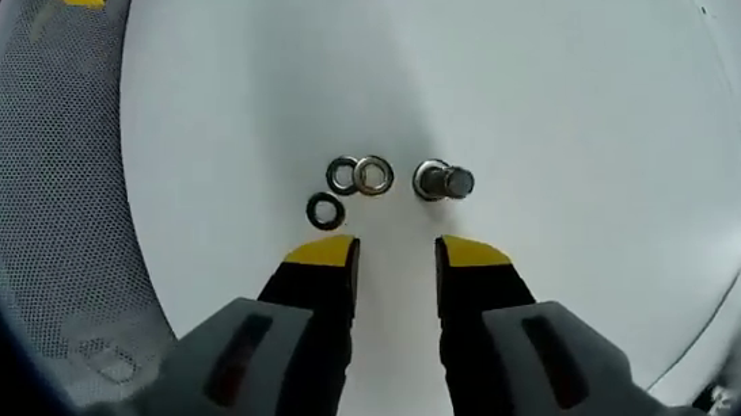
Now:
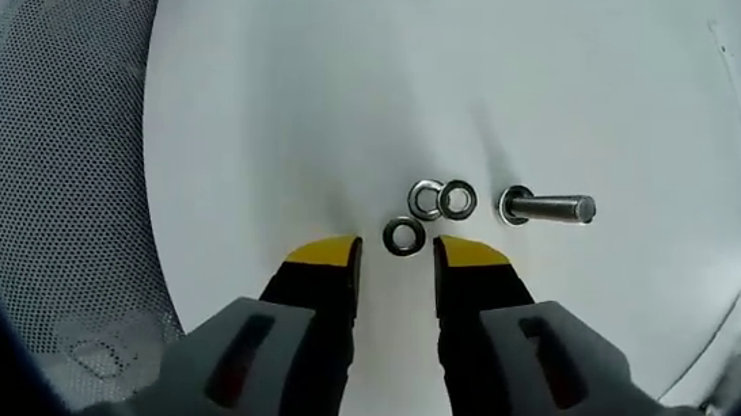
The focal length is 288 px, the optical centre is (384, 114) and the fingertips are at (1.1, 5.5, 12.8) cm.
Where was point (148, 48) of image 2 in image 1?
[121, 65]
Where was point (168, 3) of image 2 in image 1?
[137, 20]
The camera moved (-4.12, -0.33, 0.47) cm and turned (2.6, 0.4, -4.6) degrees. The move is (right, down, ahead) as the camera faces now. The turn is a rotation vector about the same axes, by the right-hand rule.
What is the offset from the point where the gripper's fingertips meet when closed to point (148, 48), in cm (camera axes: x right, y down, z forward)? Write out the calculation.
Match in image 1: (121, 65)
Lens distortion: too large to triangulate
Estimated depth ~ 16.1 cm
Right of the camera ~ -18.2 cm
Down from the camera ~ -5.1 cm
Offset = (right, down, depth) - fingertips = (-18.2, -5.1, 16.1) - (1.1, 5.5, 12.8) = (-19.3, -10.6, 3.3) cm
If I closed now, would that point be between the fingertips? no
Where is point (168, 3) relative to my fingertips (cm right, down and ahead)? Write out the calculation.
Match in image 1: (137, 20)
Lens distortion: too large to triangulate
Estimated depth ~ 17.0 cm
Right of the camera ~ -17.4 cm
Down from the camera ~ -9.0 cm
Offset = (right, down, depth) - fingertips = (-17.4, -9.0, 17.0) - (1.1, 5.5, 12.8) = (-18.5, -14.5, 4.2) cm
If I closed now, would that point be between the fingertips? no
